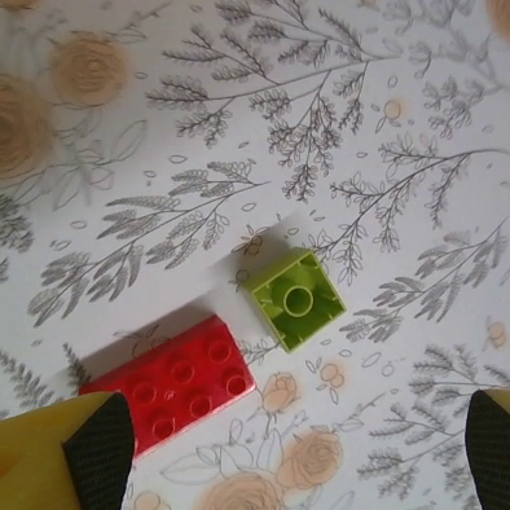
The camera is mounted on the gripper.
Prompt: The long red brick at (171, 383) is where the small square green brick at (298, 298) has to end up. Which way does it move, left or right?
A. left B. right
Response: A. left

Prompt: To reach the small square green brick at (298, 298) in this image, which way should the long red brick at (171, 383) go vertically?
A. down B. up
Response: B. up

